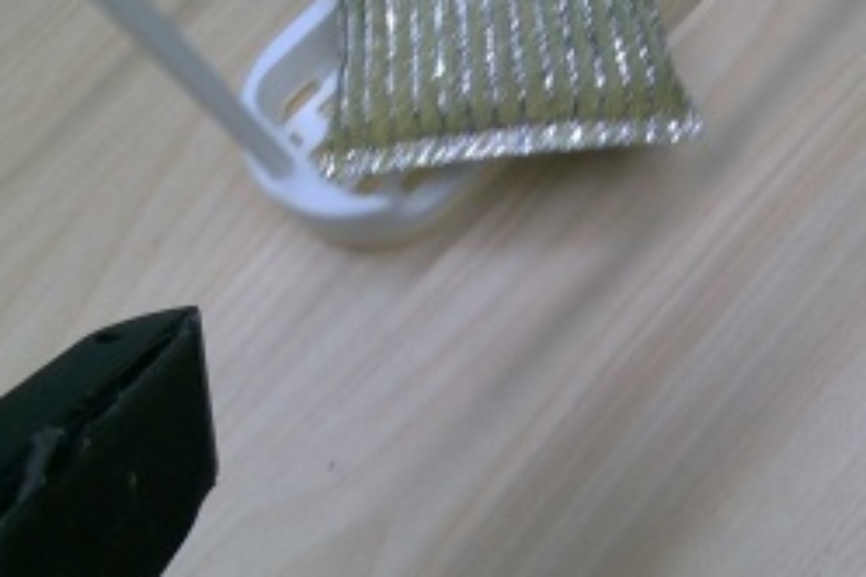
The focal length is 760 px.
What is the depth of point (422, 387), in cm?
20.5
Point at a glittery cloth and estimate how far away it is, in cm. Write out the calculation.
Location: (499, 26)
Edge pixels: (339, 29), (659, 29)
Apparent span = 659 - 339 = 320 px
Actual span: about 8.5 cm
Distance from the camera = focal length * actual span / apparent span = 760 * 8.5 / 320 = 20.2 cm
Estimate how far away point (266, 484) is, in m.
0.204
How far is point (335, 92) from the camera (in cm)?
20.1
